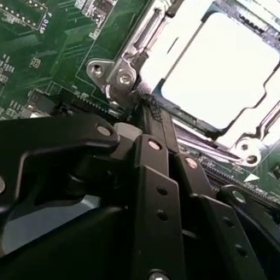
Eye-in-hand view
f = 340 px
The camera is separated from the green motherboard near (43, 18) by 15 centimeters.
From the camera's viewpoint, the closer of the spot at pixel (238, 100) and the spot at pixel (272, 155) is the spot at pixel (238, 100).
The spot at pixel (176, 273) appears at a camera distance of 7 centimeters.
